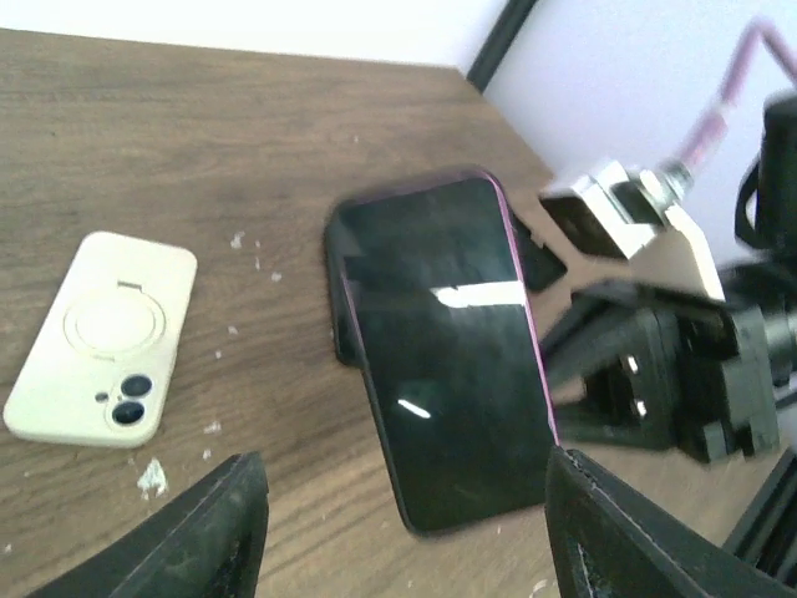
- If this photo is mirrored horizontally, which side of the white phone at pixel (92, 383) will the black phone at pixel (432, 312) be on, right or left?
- left
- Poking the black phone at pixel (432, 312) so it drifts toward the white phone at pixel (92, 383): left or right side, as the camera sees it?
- right
